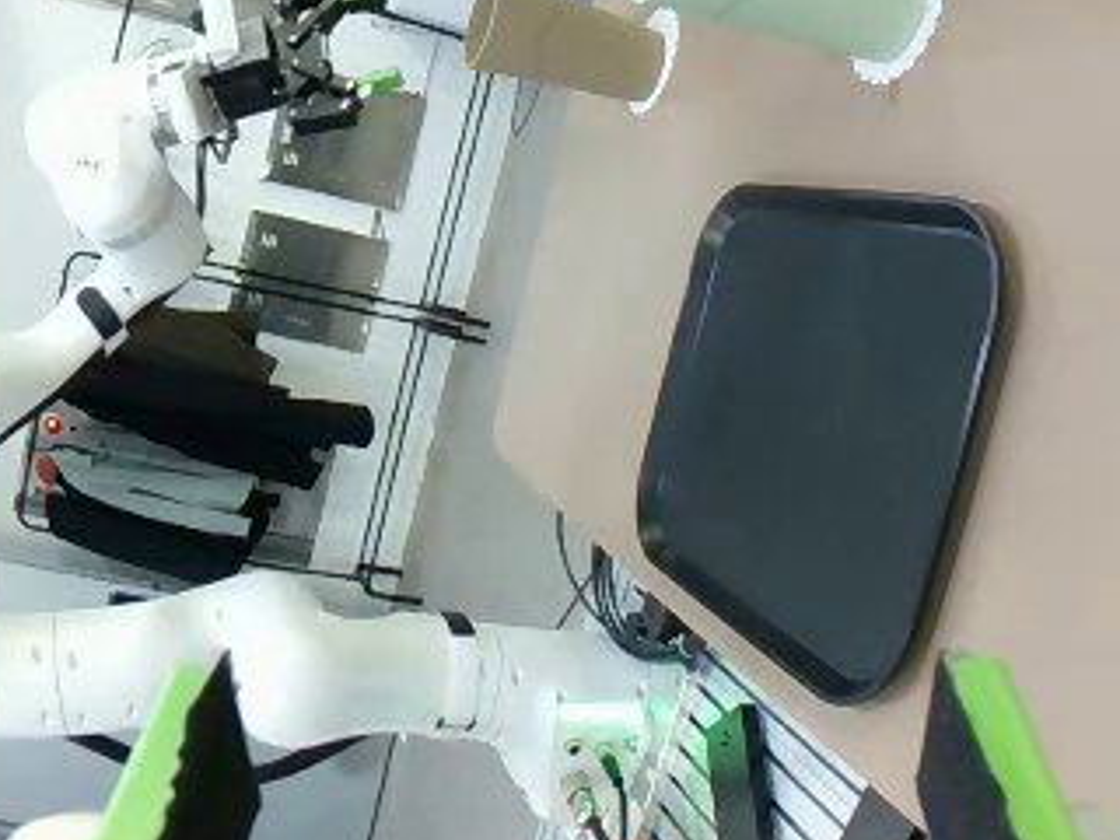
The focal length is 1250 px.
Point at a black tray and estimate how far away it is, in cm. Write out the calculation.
Location: (810, 453)
Edges: (762, 646), (875, 195)
Size in pixels = √((875 − 762)² + (646 − 195)²) = 465 px
True size ≈ 26.5 cm
Distance from the camera = focal length × true size / size in pixels = 1250 × 26.5 / 465 = 71.2 cm
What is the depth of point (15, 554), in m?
4.303
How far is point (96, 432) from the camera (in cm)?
430.3
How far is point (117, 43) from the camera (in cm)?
433.1
